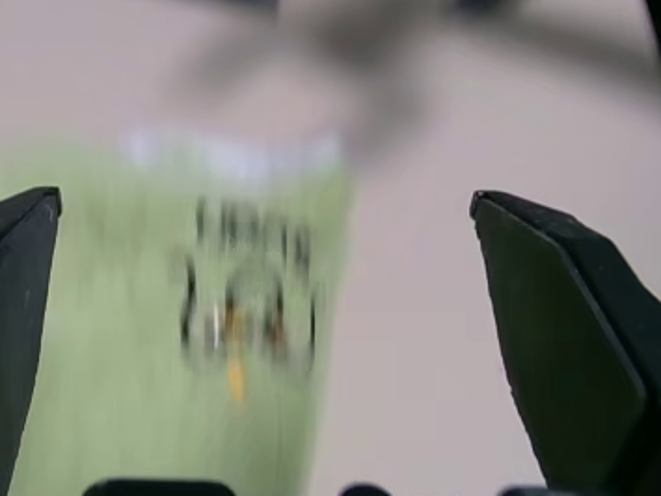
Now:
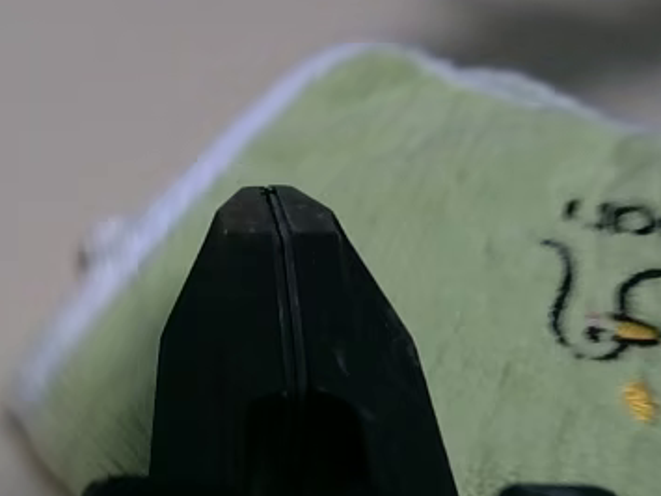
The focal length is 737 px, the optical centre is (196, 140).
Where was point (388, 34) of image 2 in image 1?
[112, 115]
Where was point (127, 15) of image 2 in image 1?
out of view
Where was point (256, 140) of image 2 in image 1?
out of view
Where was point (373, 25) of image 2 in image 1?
[100, 108]
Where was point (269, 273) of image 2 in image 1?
on the gripper
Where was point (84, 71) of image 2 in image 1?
out of view
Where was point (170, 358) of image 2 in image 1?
on the gripper
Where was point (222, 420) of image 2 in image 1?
on the gripper
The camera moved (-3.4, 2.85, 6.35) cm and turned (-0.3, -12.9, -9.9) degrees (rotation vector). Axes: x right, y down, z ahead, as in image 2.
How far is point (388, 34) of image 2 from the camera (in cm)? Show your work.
In image 1: (112, 115)
Lens distortion: small
Corrected for the turn = (112, 115) rotated by (0.3, 12.9, 9.9) degrees = (284, 111)
Parallax in x = 284 - 388 = -104 px
Pixels from centre = 284 - 196 = 88 px
Depth = (focal length * move right - pixels from centre * move ahead) / parallax = (737 * (-3.4) - 88 * 6.35) / (-104) = (-2505.8 - 558.8) / (-104) = -3064.6 / (-104) = 29.5 cm
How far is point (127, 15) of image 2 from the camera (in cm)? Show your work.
In image 1: out of view, so can't triangulate
Depth by eye ≈ 28.8 cm
